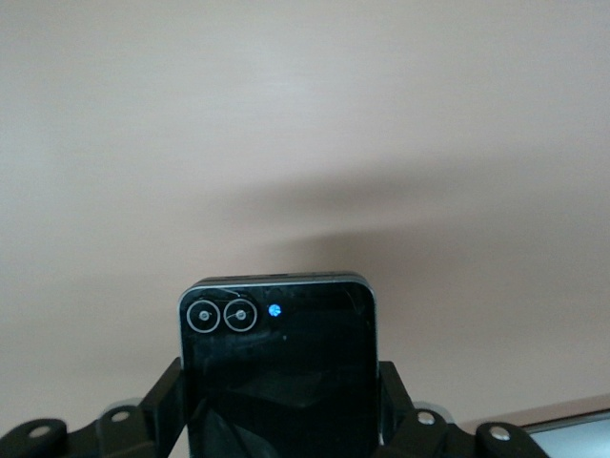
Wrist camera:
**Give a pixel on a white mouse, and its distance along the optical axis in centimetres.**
No white mouse in view, so I can't say.

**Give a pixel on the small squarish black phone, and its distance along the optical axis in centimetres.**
[275, 363], 13 centimetres

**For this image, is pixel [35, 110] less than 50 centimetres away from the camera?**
yes

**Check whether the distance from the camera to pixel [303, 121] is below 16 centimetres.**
no

